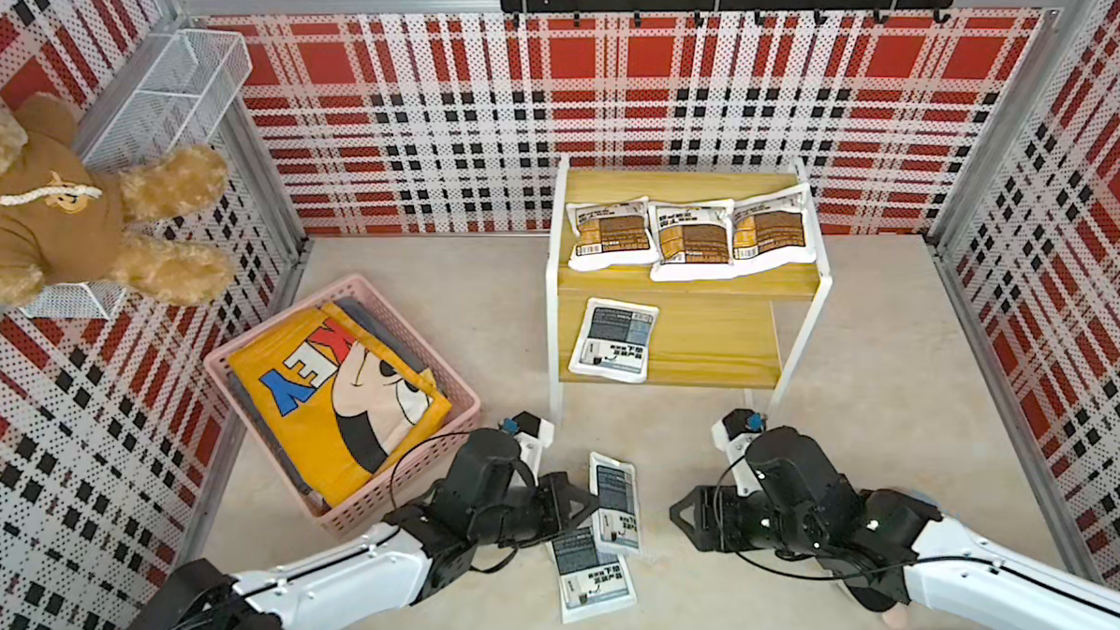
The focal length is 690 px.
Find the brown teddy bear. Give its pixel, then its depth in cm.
(21, 196), 55.6 cm
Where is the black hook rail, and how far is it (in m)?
(877, 1), 0.906 m
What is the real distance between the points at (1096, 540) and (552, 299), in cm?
80.8
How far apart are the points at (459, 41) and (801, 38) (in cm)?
49.5
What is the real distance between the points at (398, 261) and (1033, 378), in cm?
106.1
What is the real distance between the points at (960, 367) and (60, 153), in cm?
116.5
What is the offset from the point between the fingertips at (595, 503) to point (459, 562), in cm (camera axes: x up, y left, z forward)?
0.0, 13.0, -19.2
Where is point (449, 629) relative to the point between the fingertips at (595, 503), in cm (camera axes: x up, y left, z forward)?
-15.1, 17.8, -0.7
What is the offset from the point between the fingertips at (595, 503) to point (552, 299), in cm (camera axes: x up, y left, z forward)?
25.0, 4.6, -11.2
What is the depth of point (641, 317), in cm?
90.5
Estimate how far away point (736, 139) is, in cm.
114.2
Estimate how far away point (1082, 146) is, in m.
0.939
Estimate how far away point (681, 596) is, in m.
0.829
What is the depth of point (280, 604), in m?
0.473
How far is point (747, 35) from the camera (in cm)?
99.1
